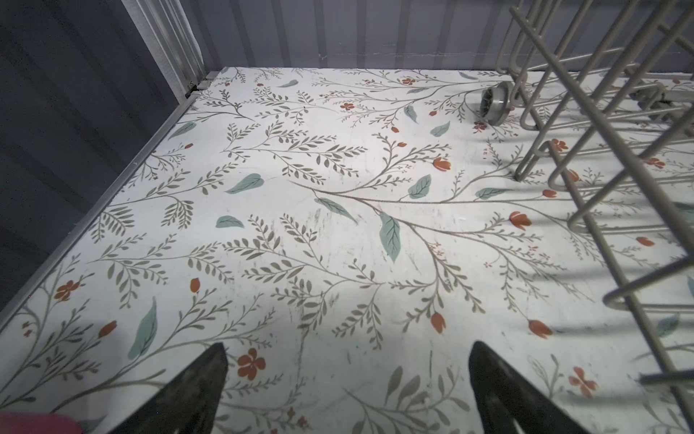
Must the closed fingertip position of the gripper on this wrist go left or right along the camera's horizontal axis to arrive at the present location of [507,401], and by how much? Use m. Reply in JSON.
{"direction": "right", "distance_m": 0.048}

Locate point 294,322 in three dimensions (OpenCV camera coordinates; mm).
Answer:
(-32, 59, 145)

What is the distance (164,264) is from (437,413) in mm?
189

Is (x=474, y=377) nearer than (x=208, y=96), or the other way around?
(x=474, y=377)

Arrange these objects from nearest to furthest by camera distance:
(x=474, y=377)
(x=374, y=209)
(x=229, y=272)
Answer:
(x=474, y=377) → (x=229, y=272) → (x=374, y=209)

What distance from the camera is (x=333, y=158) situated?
0.23m

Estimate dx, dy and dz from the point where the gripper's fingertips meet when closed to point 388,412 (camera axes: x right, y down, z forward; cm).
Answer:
(2.1, 3.9, 2.5)

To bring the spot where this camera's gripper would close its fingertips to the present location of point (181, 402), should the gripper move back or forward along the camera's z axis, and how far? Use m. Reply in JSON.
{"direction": "back", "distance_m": 0.024}

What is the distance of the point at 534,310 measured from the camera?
14.5 centimetres

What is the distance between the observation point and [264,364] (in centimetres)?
13.3

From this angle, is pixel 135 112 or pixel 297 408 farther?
pixel 135 112

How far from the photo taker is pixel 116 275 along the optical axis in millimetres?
166

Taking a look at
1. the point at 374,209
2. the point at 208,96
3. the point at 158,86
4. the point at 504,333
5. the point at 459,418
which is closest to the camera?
the point at 459,418

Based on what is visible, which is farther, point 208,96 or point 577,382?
point 208,96

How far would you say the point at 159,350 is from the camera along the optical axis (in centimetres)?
13.9

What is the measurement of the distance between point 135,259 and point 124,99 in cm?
24.0

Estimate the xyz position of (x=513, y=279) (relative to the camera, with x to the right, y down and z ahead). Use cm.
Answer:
(10.6, 3.8, 15.6)

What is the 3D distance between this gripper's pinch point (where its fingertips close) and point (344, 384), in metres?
0.04

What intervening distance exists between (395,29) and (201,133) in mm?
280

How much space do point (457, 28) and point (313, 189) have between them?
300mm

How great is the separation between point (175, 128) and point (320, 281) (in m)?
0.24

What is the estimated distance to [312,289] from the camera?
0.513 feet

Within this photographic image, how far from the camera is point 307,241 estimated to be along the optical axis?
0.581 ft

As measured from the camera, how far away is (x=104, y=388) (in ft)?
0.42

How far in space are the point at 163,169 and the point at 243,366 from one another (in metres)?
0.19

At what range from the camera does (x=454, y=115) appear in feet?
0.86

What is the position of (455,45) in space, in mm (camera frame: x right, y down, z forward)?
(152, -224, 340)
